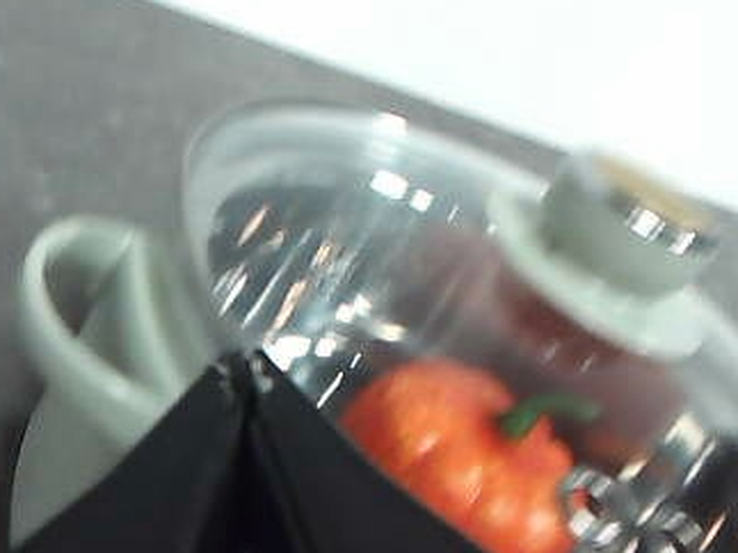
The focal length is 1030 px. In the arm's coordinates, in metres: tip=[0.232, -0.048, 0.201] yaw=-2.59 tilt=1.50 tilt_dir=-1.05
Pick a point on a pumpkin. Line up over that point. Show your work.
Pumpkin: at (467, 453)
Going straight down, the gripper lands: below the picture
Offset right in the picture ≈ 0.116 m
Offset up in the picture ≈ 0.140 m
Picture right, in the arm's axes = (cos(yaw), sin(yaw)) = (cos(-2.59), sin(-2.59)) = (-0.852, -0.524)
Picture up, in the arm's axes = (-sin(yaw), cos(yaw)) = (0.524, -0.852)
Move = offset right × picture right + offset up × picture up = 0.116 × (-0.852, -0.524) + 0.140 × (0.524, -0.852) = (-0.025, -0.180) m
New position = tip + move = (0.232, -0.048) + (-0.025, -0.180) = (0.207, -0.228) m
Distance to move = √((-0.025)² + (-0.180)²) = 0.182 m
Lined up to begin with (within 0.02 m)? 0.182 ≥ 0.02, so no
